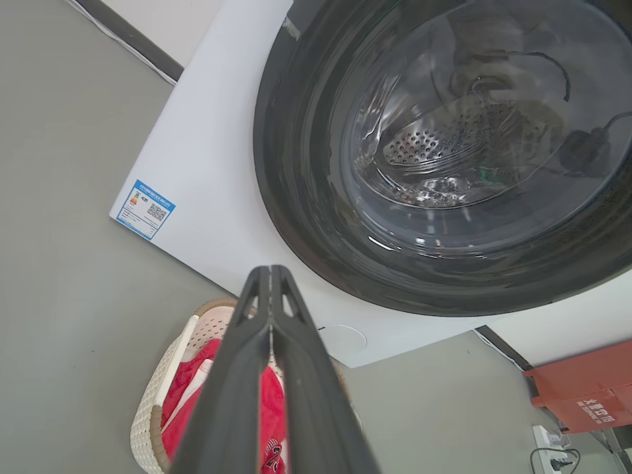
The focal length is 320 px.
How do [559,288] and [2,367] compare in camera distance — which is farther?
[559,288]

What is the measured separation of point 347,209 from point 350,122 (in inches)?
4.55

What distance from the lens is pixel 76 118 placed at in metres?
0.624

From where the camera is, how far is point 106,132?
664 millimetres

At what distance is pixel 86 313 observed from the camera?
0.453 meters

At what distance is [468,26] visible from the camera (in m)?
0.316

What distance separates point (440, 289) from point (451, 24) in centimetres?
33.7

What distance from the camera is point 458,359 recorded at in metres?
1.359

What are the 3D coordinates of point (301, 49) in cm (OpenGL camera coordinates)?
(-1.5, 18.3, -31.9)

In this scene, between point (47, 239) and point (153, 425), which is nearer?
point (153, 425)

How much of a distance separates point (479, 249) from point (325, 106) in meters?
0.305

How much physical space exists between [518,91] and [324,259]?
30.2cm

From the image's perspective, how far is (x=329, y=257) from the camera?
0.484 meters

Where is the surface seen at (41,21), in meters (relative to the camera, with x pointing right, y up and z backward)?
(-0.648, 0.517, -0.680)

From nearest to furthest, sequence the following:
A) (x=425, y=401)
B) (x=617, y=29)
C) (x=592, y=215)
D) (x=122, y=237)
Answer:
1. (x=617, y=29)
2. (x=592, y=215)
3. (x=122, y=237)
4. (x=425, y=401)

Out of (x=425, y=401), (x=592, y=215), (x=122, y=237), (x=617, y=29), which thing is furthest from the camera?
(x=425, y=401)

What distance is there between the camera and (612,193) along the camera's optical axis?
15.16 inches

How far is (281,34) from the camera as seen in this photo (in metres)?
0.323

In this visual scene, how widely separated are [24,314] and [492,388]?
1.656m

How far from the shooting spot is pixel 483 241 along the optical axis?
0.492 meters

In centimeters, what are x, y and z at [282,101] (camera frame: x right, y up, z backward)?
(-3.8, 14.9, -35.8)

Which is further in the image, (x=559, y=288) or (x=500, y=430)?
(x=500, y=430)

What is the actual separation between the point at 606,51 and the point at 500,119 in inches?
4.35
